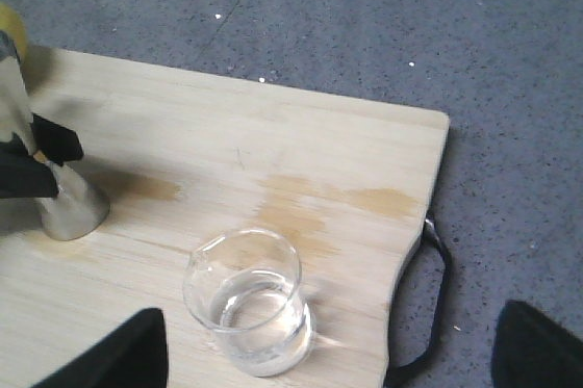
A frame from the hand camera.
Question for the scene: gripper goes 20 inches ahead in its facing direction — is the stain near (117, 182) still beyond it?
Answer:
no
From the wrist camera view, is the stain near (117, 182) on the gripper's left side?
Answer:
yes
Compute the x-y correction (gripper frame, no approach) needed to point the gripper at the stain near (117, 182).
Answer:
5.5 inches to the left, 1.3 inches down
